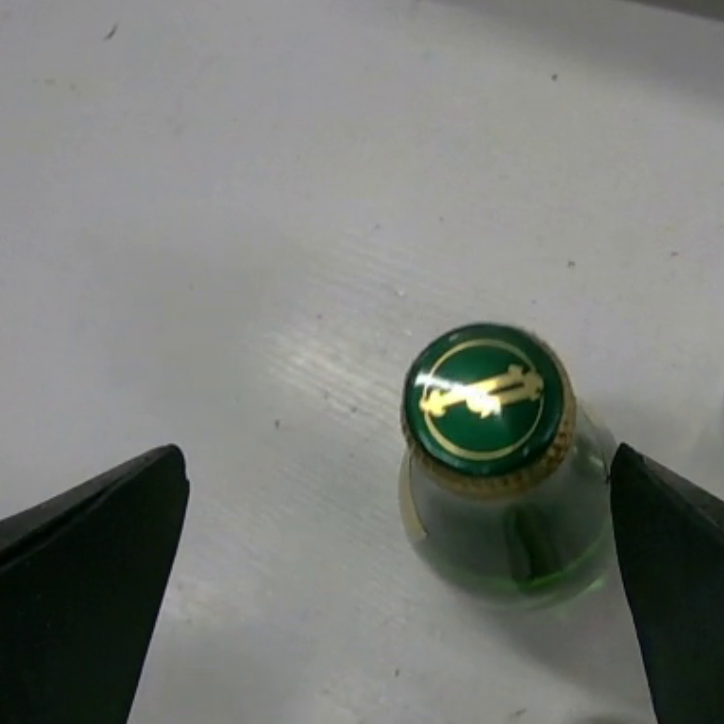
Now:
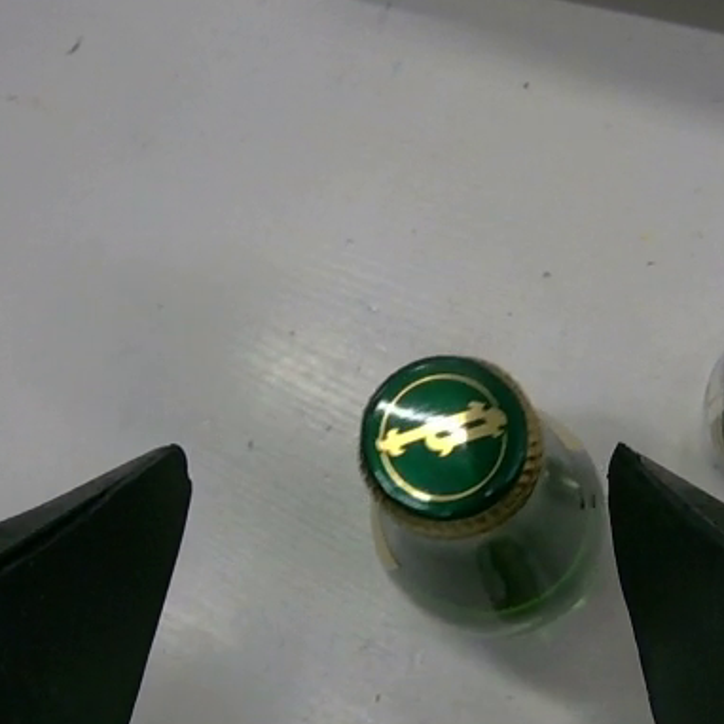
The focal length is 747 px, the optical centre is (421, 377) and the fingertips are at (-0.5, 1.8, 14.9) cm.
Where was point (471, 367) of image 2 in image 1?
[509, 334]
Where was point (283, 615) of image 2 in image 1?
[306, 588]
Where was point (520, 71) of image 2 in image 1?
[549, 62]
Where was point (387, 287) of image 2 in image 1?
[414, 272]
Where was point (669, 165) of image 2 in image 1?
[696, 158]
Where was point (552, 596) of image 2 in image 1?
[573, 571]
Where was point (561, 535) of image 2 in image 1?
[585, 509]
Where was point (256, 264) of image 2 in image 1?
[285, 248]
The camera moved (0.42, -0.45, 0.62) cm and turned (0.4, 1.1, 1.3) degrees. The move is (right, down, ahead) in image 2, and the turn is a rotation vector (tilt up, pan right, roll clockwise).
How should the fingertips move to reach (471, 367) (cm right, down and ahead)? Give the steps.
Match in image 1: (509, 334)
Lens distortion: small
With the camera's turn undone = (509, 334) rotated by (-0.4, -1.1, -1.3) degrees = (494, 337)
Parallax in y = 337 - 367 = -30 px
Pixels from centre = 337 - 377 = -40 px
Depth = (focal length * move down - pixels from centre * move ahead) / parallax = (747 * (-0.45) - (-40) * 0.62) / (-30) = (-336.15 - (-24.8)) / (-30) = -311.35 / (-30) = 10.4 cm
Right of the camera = (x - centre x) * depth / focal length = (471 - 421) * 10.4 / 747 = 0.7 cm
Down from the camera = (y - centre y) * depth / focal length = (367 - 377) * 10.4 / 747 = -0.1 cm
Offset = (right, down, depth) - fingertips = (0.7, -0.1, 10.4) - (-0.5, 1.8, 14.9) = (1.2, -1.9, -4.5) cm
If I closed now, would that point be between the fingertips? no
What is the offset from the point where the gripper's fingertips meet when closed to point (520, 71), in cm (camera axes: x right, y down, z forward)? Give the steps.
Match in image 1: (549, 62)
Lens distortion: small
With the camera's turn undone = (549, 62) rotated by (-0.4, -1.1, -1.3) degrees = (527, 66)
Parallax in x = 527 - 520 = 7 px, too small to triangulate
Estimated depth ≈ 34.1 cm
Right of the camera = (x - centre x) * depth / focal length = (520 - 421) * 34.1 / 747 = 4.5 cm
Down from the camera = (y - centre y) * depth / focal length = (71 - 377) * 34.1 / 747 = -14.0 cm
Offset = (right, down, depth) - fingertips = (4.5, -14.0, 34.1) - (-0.5, 1.8, 14.9) = (5.0, -15.8, 19.2) cm
If I closed now, would that point be between the fingertips? no
